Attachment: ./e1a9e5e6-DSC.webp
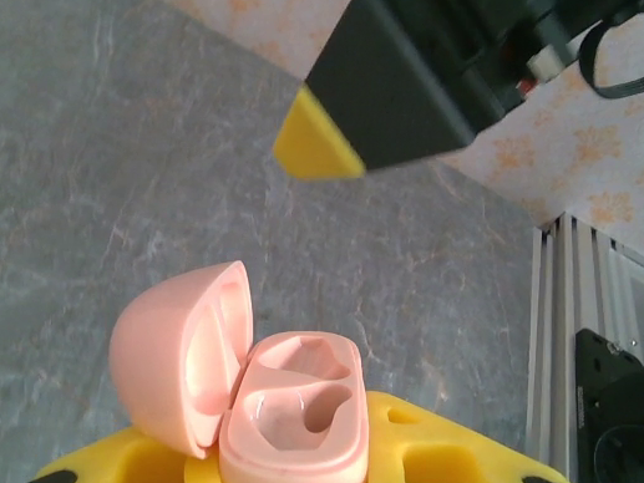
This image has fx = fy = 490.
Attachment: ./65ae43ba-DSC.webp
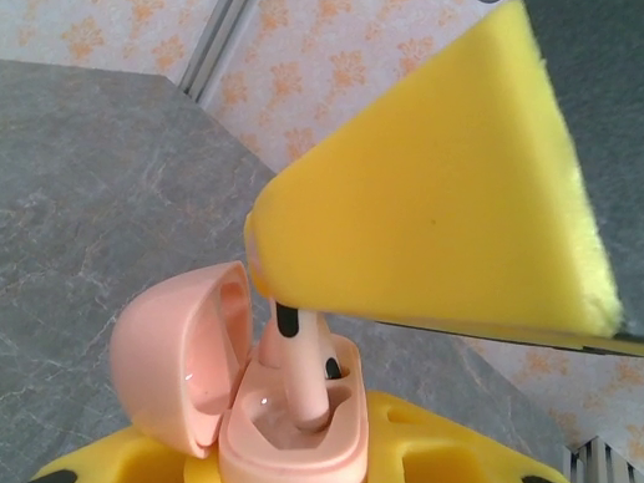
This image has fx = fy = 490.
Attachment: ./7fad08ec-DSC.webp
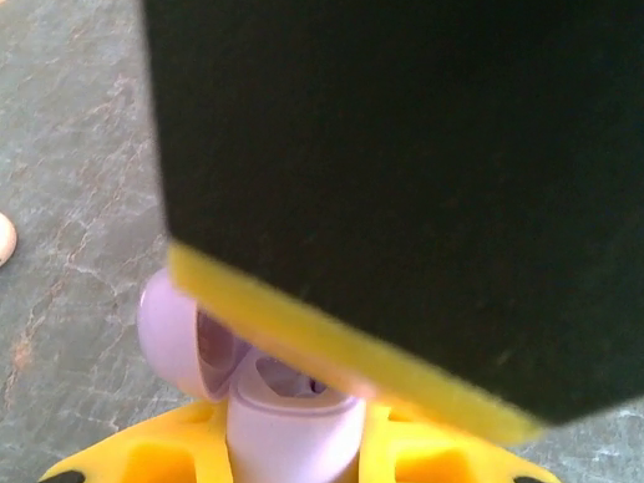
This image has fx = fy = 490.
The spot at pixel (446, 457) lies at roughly 2.7 inches from the camera.
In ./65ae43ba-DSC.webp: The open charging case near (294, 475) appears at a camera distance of 2.2 inches.
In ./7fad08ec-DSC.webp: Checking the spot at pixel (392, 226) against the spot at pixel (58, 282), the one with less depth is the spot at pixel (392, 226).
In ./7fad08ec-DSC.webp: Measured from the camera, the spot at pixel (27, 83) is 16.5 inches away.
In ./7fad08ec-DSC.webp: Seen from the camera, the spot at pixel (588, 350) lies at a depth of 1.5 inches.
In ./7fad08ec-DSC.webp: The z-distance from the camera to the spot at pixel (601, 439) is 10.3 inches.
